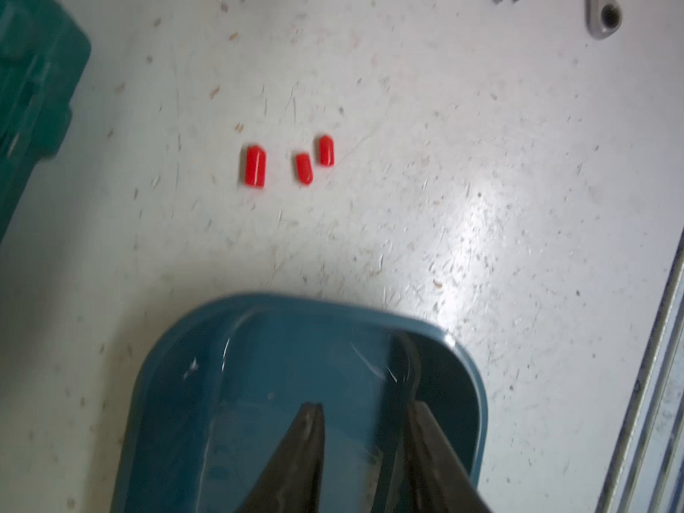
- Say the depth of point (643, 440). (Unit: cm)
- Close to 22.0 cm.
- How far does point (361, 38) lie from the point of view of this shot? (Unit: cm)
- Roughly 18.7 cm from the viewpoint.
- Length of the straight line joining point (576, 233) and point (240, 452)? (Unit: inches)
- roughly 11.1 in
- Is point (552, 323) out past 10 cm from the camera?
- Yes
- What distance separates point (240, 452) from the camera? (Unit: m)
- Roughly 0.194 m from the viewpoint.
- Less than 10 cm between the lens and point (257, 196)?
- No
